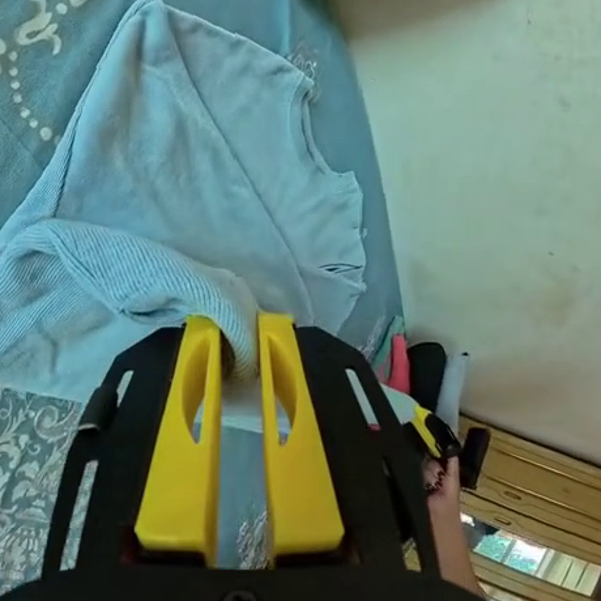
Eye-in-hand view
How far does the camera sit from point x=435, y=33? Around 29.8 in
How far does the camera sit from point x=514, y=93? Around 31.3 in
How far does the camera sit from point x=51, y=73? Around 12.9 in
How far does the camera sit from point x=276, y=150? Around 28.1 in
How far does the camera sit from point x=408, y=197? Around 51.1 in
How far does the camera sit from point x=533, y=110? Around 31.6 in
